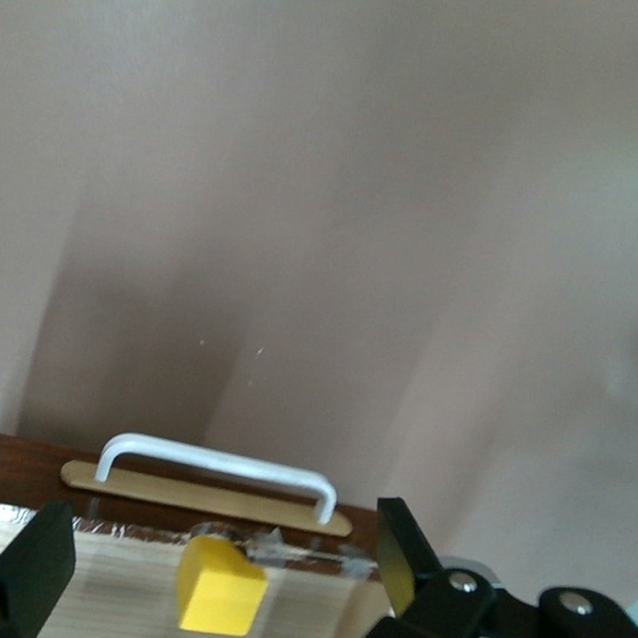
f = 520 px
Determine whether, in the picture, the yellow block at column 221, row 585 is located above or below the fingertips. The yellow block at column 221, row 585 appears below the fingertips in the picture.
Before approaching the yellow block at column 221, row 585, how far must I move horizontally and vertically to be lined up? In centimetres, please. You'd go 1.4 centimeters to the left and 13.3 centimeters down.
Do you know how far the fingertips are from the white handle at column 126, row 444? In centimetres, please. 17.1 centimeters.
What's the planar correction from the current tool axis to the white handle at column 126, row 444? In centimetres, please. The sideways and vertical offset from the gripper's axis to the white handle at column 126, row 444 is 7.1 centimeters to the left and 3.4 centimeters down.
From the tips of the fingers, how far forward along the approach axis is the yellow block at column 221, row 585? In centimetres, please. Roughly 15.8 centimeters.
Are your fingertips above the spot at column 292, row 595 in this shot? Yes.
